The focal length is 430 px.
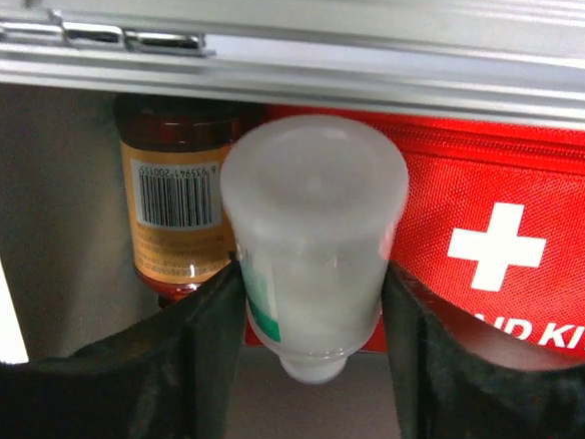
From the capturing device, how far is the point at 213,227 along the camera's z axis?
15.2 cm

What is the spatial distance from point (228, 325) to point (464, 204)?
0.319ft

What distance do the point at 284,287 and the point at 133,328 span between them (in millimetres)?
43

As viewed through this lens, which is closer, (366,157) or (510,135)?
(366,157)

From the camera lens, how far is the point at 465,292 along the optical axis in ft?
0.58

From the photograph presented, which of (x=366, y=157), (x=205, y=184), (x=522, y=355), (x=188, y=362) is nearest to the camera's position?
(x=522, y=355)

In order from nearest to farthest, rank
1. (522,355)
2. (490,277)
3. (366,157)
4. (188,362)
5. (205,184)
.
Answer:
(522,355)
(188,362)
(366,157)
(205,184)
(490,277)

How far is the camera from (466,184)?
0.16 meters

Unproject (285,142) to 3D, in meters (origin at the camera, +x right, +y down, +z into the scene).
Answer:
(-0.002, -0.021, 0.119)

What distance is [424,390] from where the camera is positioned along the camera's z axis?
96 millimetres

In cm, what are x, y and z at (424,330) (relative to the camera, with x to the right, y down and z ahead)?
(2.9, 2.4, 9.5)

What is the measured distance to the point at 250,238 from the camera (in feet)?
0.36

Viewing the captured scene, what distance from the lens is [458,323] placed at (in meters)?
0.09

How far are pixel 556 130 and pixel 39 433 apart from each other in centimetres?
16.4

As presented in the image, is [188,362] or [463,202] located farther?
[463,202]

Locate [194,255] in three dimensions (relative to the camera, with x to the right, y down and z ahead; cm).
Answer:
(-3.4, 1.2, 15.4)

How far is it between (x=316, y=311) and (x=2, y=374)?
3.54 inches

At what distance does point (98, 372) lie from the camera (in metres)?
0.06

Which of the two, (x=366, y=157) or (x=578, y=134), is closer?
(x=366, y=157)

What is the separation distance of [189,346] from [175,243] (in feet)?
0.22

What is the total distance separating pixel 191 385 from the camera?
92mm

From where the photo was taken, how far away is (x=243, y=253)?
120 millimetres

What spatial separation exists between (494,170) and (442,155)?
0.81 inches
